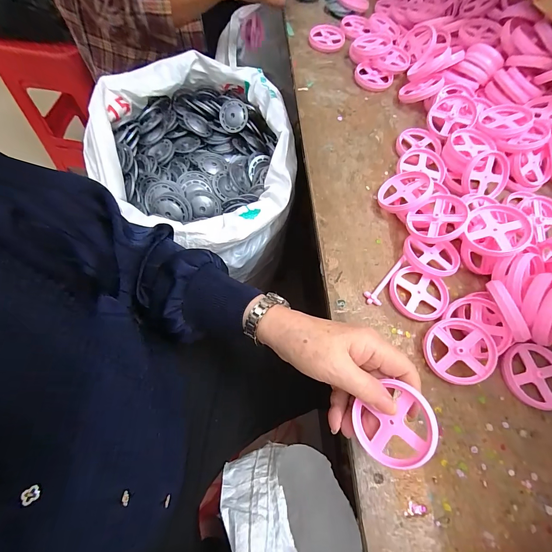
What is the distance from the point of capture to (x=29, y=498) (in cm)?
20.2

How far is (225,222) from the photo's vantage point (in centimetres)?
41.4

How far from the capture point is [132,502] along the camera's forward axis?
0.261 metres

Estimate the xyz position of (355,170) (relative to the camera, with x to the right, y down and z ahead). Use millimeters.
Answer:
(113, -150, 410)

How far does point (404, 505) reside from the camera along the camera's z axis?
25.2 cm

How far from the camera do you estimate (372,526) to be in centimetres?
24.6

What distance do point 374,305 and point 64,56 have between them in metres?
1.101

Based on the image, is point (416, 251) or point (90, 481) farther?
point (416, 251)

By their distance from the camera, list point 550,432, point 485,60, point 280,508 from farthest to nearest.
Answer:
point 485,60 → point 280,508 → point 550,432

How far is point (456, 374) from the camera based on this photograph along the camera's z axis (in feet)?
0.955

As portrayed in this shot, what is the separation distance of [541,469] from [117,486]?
0.389m

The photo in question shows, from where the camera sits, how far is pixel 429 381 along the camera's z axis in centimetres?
29.6

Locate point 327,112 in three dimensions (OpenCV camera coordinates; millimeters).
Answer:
(81, -257, 452)

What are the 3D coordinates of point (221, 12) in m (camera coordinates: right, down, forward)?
(-0.132, -0.640, 0.700)

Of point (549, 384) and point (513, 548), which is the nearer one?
point (513, 548)

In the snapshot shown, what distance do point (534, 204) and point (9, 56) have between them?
1.319m

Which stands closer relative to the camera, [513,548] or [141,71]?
[513,548]

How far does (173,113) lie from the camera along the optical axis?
571mm

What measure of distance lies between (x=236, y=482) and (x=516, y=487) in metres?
0.300

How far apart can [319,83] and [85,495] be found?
59.5 cm

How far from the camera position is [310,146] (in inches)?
16.56

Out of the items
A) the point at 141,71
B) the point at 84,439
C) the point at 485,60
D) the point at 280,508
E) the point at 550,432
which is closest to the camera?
the point at 84,439

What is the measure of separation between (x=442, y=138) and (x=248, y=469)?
0.545 metres
